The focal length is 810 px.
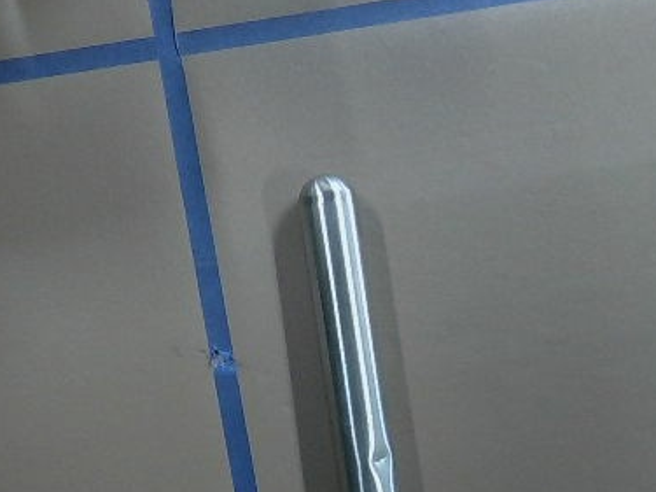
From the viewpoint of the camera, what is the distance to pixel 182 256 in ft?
1.13

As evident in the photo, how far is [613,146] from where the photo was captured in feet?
1.23

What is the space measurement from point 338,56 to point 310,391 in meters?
0.14

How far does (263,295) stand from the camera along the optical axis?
0.35 m

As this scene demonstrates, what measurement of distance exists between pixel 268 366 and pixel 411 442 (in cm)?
7.1

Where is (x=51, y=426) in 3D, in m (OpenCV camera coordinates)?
(-0.117, 0.076, 0.331)

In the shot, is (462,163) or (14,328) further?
(462,163)

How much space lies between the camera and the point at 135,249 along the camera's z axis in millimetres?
342

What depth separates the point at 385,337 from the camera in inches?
13.93

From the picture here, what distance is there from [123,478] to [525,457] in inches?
6.90

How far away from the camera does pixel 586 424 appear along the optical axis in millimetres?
364

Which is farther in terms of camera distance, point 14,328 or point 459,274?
point 459,274

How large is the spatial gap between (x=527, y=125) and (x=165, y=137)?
157 mm

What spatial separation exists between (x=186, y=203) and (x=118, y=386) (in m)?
0.08

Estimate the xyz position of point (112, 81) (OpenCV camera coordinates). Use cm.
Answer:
(-9.1, -6.9, 34.5)

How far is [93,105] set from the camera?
344 millimetres

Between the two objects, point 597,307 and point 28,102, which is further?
point 597,307

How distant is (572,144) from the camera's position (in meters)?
0.37

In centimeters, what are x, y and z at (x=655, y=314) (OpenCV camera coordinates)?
(14.4, 3.1, 37.1)

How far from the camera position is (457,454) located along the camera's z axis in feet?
1.16

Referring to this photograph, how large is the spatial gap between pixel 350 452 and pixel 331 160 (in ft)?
0.41
